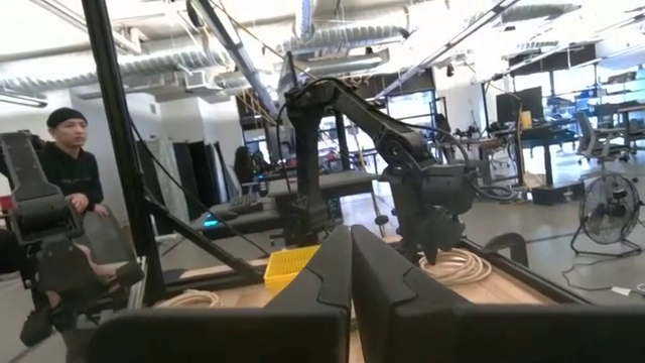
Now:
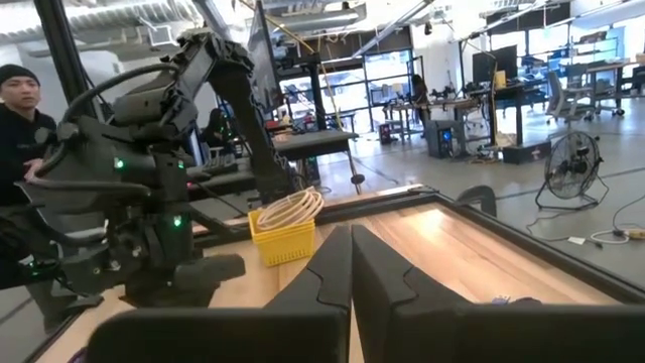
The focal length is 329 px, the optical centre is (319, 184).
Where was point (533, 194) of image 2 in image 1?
[568, 238]
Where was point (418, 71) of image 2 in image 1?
[441, 111]
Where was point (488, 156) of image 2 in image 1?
[516, 197]
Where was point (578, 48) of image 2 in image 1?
[607, 88]
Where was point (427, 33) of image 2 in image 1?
[449, 75]
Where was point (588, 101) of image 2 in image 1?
[621, 141]
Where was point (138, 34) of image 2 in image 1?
[175, 78]
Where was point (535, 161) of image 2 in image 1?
[568, 203]
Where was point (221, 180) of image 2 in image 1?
[247, 219]
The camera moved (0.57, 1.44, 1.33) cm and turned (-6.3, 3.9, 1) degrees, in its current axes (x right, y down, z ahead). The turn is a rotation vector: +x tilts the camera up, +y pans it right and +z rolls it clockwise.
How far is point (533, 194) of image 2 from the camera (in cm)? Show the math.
In image 1: (568, 238)
Lens distortion: small
With the camera's turn undone = (568, 238) rotated by (6.3, -3.9, -1) degrees = (533, 196)
Parallax in y = 196 - 194 = 2 px, too small to triangulate
Depth by eye ≈ 320.3 cm
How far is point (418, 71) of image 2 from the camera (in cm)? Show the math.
In image 1: (441, 111)
Lens distortion: small
With the camera's turn undone = (441, 111) rotated by (6.3, -3.9, -1) degrees = (418, 72)
Parallax in y = 72 - 71 = 1 px, too small to triangulate
Depth by eye ≈ 522.1 cm
